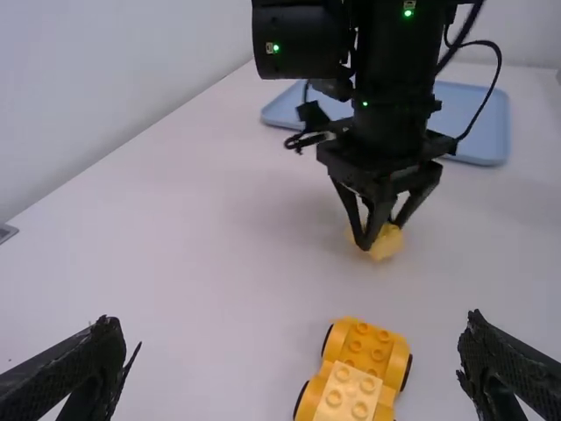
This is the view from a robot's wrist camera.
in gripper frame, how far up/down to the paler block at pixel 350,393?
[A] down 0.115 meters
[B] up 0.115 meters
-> [A] down 0.115 meters
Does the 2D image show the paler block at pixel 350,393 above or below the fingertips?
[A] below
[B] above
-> [A] below
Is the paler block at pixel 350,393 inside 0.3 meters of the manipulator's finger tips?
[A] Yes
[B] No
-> [A] Yes
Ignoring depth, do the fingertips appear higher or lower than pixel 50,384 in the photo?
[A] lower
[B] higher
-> [B] higher
